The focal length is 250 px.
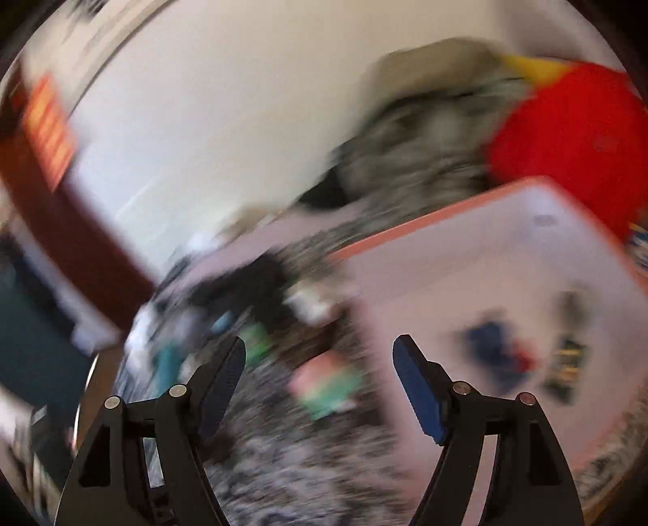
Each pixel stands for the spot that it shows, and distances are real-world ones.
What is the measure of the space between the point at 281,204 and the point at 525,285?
27.87 inches

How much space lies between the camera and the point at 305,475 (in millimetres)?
232

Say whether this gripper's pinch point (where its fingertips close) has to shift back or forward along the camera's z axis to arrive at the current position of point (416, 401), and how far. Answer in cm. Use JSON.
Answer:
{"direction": "back", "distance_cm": 4.4}

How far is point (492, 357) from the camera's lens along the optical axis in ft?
0.720

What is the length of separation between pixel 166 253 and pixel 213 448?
860 millimetres

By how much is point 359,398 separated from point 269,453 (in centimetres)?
14.4

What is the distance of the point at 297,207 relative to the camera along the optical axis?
0.727m

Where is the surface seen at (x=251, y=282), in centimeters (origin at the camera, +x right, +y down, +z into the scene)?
(-13.9, 1.7, 50.3)

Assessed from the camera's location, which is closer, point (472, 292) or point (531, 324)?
point (531, 324)

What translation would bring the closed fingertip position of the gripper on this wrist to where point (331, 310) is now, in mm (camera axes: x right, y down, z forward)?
(17, 19, 248)

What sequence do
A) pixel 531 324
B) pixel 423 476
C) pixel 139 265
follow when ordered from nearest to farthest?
pixel 423 476 → pixel 531 324 → pixel 139 265

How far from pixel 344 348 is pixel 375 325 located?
56 mm

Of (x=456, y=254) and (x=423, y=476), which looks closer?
(x=423, y=476)

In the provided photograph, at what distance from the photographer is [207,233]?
752 mm

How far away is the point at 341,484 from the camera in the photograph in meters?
0.211

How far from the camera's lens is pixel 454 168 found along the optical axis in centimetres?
36.5

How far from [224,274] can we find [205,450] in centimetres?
39.2

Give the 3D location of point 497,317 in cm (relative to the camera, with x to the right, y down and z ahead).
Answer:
(24.3, 5.9, 27.3)

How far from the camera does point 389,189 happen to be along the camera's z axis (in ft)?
1.366

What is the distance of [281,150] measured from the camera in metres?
0.663

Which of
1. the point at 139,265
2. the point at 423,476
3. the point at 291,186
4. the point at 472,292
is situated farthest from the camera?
the point at 139,265

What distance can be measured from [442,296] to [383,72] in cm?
42.9

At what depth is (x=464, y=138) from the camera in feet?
1.094

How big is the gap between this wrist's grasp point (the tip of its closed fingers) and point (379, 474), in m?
0.213

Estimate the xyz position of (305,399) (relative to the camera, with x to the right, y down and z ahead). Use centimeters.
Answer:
(-1.8, 16.9, 30.9)

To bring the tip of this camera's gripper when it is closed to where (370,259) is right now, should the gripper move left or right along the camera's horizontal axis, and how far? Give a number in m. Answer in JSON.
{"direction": "right", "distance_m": 0.063}

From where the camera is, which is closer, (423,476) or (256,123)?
(423,476)
